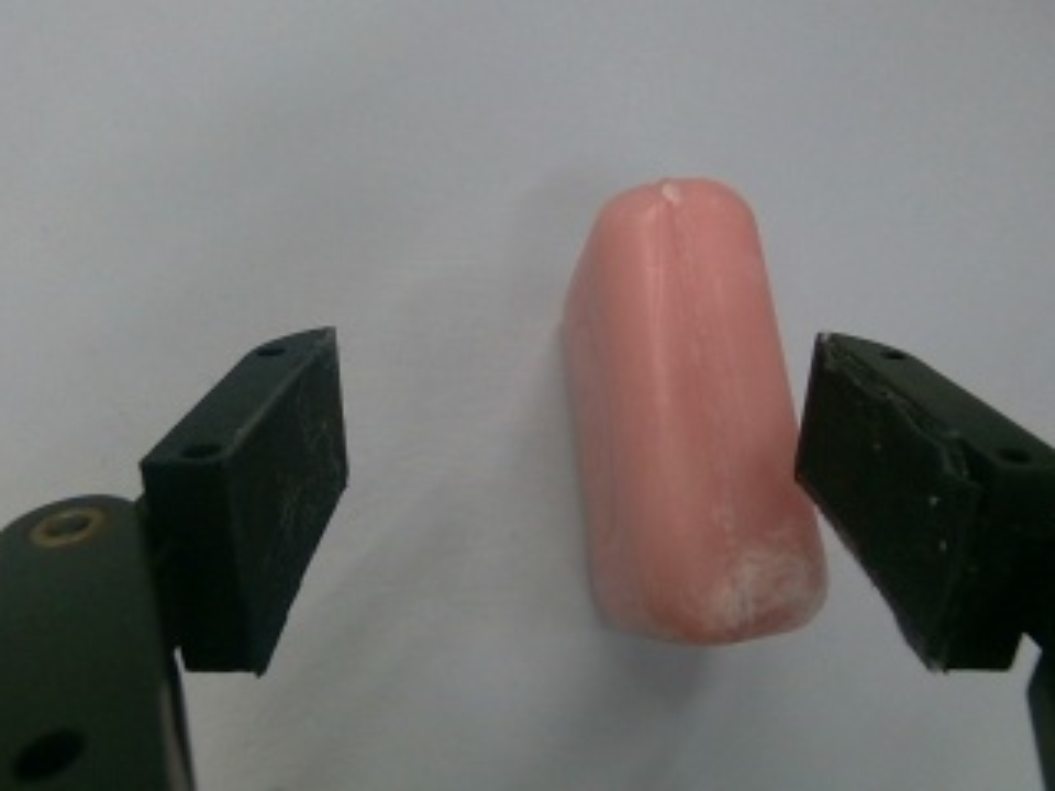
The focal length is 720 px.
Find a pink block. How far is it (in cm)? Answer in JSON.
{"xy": [710, 575], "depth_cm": 10.6}
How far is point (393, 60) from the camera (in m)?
0.19
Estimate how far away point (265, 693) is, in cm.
14.5
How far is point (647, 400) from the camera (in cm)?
11.5
